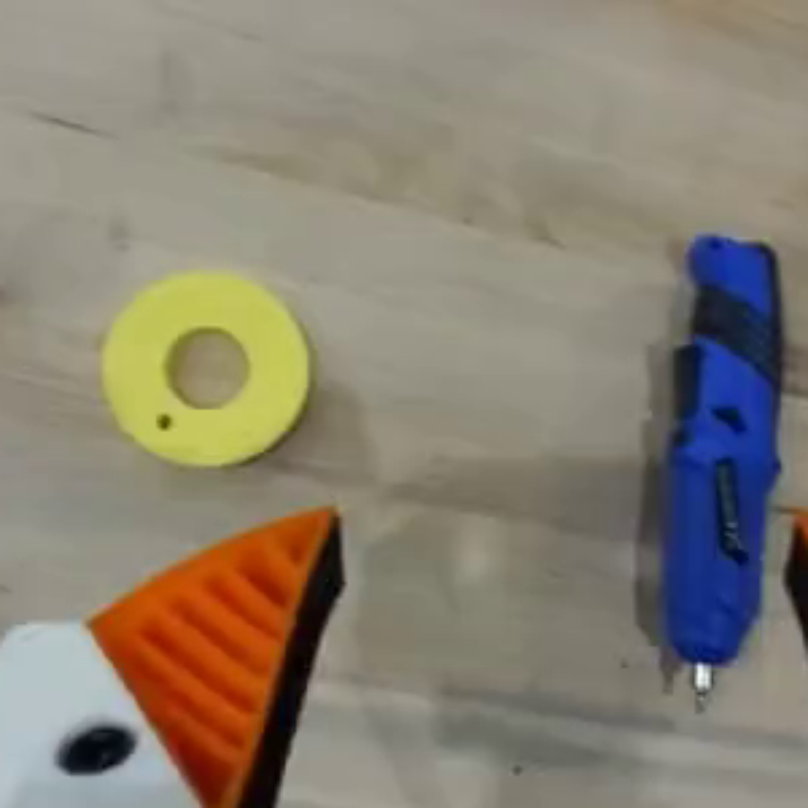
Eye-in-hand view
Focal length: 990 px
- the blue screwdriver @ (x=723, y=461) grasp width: 5.2 cm
